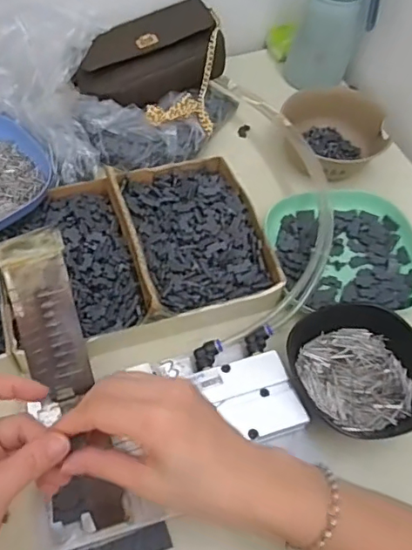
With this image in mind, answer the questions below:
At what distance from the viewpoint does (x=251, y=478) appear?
29.9 centimetres

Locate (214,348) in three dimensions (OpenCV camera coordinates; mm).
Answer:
(5, 60, 444)

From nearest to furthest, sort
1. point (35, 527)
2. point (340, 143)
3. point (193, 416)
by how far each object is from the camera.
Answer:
point (193, 416) → point (35, 527) → point (340, 143)

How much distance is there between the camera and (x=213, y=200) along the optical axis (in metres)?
0.52

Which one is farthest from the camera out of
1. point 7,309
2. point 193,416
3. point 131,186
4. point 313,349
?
point 131,186

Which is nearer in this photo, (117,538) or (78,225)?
(117,538)

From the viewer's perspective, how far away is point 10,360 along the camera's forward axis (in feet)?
1.35

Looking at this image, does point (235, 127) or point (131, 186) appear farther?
point (235, 127)

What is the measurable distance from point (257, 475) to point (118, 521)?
14.0 centimetres

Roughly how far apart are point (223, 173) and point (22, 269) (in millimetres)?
237

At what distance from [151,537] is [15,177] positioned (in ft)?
1.10

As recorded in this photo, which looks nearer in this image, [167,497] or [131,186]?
[167,497]

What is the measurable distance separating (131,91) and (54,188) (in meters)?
0.16

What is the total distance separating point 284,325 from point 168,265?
4.43 inches

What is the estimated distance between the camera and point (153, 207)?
1.694ft

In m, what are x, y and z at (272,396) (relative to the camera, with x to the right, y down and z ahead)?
(0.049, 0.094, 0.424)

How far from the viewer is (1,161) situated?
1.601 ft

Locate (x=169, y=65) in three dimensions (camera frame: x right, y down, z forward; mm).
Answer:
(-43, -236, 578)

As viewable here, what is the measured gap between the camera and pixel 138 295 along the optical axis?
45.2 cm

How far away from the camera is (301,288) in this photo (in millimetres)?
464

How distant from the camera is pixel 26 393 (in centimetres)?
32.4

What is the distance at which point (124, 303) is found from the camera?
1.489 ft

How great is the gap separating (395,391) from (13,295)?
12.32 inches
